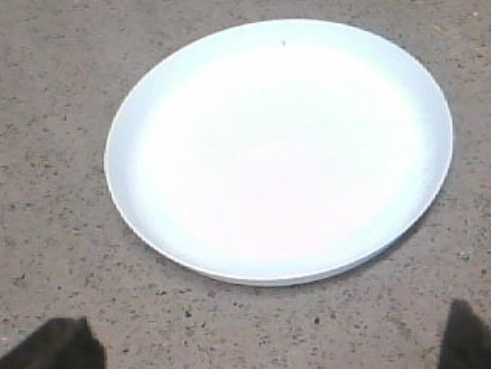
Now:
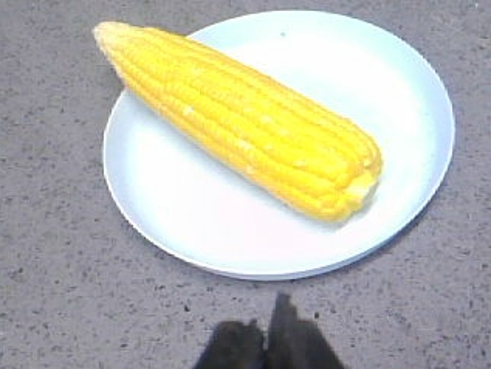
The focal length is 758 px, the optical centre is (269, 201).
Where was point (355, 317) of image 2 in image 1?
[355, 322]
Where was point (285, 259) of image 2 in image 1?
[286, 265]
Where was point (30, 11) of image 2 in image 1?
[33, 20]
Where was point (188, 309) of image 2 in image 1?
[189, 314]
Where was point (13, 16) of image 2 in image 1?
[16, 25]
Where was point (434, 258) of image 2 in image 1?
[433, 263]
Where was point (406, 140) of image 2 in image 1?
[406, 147]
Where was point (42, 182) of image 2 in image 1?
[45, 189]
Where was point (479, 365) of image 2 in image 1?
out of view
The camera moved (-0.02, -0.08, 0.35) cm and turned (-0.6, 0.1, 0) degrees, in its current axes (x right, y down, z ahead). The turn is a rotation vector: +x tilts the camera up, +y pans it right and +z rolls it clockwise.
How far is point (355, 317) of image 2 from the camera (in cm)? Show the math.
Match in image 1: (355, 322)
Lens distortion: small
With the camera's turn undone = (355, 322) rotated by (0.6, -0.1, 0) degrees = (354, 314)
Parallax in y = 314 - 317 = -3 px, too small to triangulate
Estimated depth ≈ 34.7 cm
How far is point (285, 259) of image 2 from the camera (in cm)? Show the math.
Match in image 1: (286, 265)
Lens distortion: small
With the camera's turn undone = (286, 265) rotated by (0.6, -0.1, 0) degrees = (285, 257)
Parallax in y = 257 - 259 = -2 px, too small to triangulate
Estimated depth ≈ 36.2 cm
